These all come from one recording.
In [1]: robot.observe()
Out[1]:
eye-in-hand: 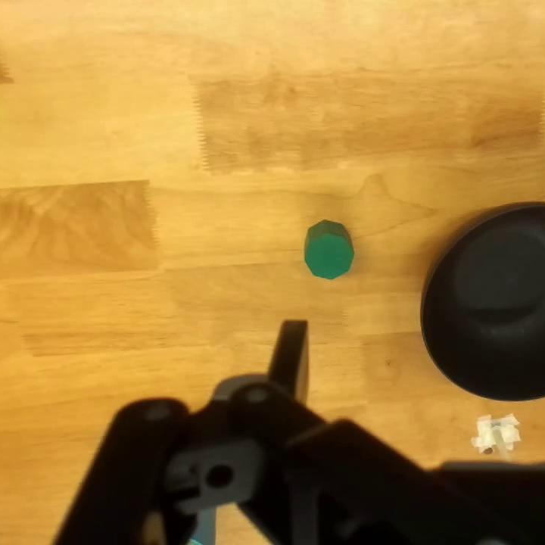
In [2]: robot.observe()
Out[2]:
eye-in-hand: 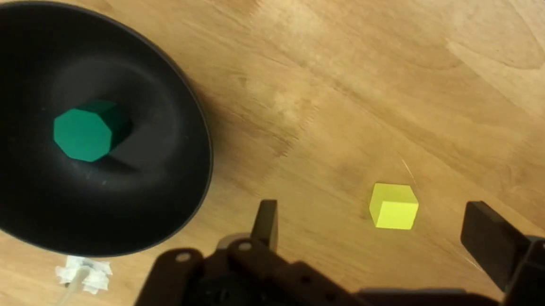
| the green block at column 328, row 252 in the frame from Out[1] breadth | 1.5 inches |
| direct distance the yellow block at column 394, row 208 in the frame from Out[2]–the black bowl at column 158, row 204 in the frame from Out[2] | 7.9 inches |
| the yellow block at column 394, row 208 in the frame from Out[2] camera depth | 12.1 inches |
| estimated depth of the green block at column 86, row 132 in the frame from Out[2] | 9.5 inches |
